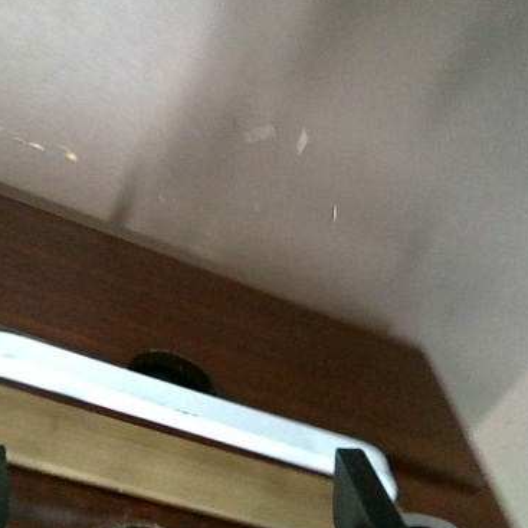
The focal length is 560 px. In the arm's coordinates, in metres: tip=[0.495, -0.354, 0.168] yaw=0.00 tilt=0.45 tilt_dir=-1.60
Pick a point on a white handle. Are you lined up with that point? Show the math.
White handle: at (153, 396)
Spot straight below the gripper: (175, 424)
Offset right in the image: about -0.007 m
Offset up in the image: about 0.009 m
Image right, in the arm's axes = (cos(yaw), sin(yaw)) = (cos(0.00), sin(0.00)) = (1.000, 0.000)
Image up, in the arm's axes = (-sin(yaw), cos(yaw)) = (0.000, 1.000)
Move = offset right * image right + offset up * image up = -0.007 * (1.000, 0.000) + 0.009 * (0.000, 1.000) = (-0.007, 0.009) m
New position = tip + move = (0.495, -0.354) + (-0.007, 0.009) = (0.488, -0.345) m
Distance to move = sqrt((-0.007)^2 + 0.009^2) = 0.011 m
Lined up (within 0.02 m)? 0.011 < 0.02, so yes
